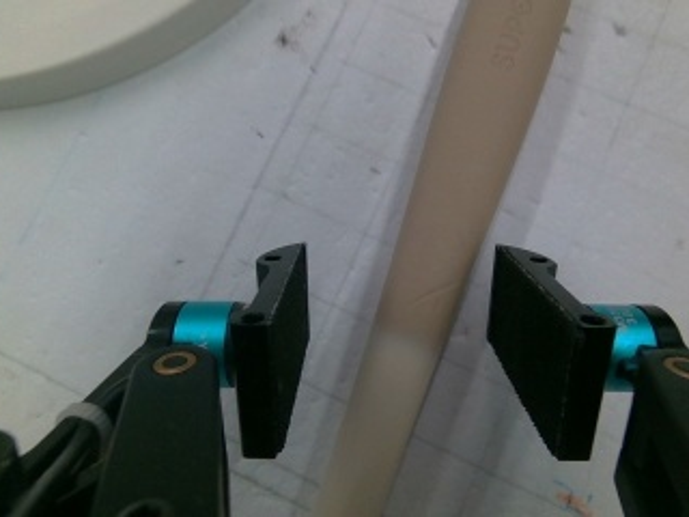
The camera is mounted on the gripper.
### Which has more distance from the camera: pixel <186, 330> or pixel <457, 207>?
Pixel <457, 207>.

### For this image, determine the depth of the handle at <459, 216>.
0.106 m.

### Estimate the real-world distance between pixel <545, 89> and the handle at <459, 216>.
0.046 m.

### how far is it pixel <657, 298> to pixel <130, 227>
0.133 m.

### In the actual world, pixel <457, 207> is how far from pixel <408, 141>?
0.025 m.

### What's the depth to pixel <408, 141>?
0.120 m.

